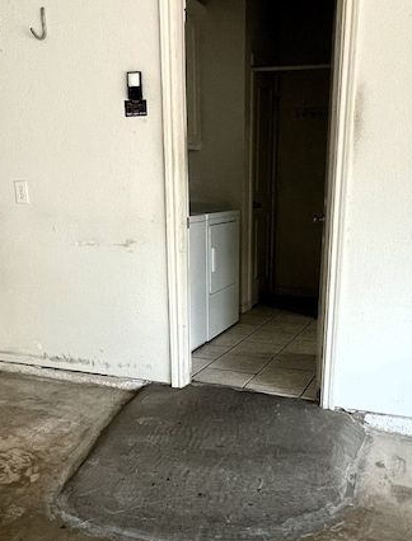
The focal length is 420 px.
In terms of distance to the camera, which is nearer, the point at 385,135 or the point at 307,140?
the point at 385,135

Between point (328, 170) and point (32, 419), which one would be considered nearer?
point (328, 170)

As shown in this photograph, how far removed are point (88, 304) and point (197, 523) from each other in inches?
50.3

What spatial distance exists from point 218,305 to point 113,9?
1943mm

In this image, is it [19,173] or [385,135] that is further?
[19,173]

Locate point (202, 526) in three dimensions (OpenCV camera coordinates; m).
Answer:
(0.01, 0.83, 1.56)

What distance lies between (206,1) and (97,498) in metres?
3.18

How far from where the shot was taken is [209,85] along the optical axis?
312cm

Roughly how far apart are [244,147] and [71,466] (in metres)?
2.27

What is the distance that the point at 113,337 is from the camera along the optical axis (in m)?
2.46

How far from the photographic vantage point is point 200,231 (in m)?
2.63

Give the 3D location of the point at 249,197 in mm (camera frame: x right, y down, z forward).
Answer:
(371, -622, 3341)

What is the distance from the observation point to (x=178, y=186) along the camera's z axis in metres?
2.05

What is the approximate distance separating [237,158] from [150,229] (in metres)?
1.30

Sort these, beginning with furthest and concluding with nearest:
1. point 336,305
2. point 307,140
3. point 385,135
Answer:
1. point 307,140
2. point 336,305
3. point 385,135

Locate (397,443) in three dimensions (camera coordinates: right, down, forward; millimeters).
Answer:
(860, 749, 1892)

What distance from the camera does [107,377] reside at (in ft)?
8.34

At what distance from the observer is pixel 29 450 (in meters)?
2.08

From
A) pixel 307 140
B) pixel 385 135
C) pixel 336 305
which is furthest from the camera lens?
pixel 307 140

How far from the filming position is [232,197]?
326 centimetres

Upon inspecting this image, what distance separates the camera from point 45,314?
2.60 m

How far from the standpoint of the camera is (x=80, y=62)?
2059 mm

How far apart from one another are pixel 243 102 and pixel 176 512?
259cm
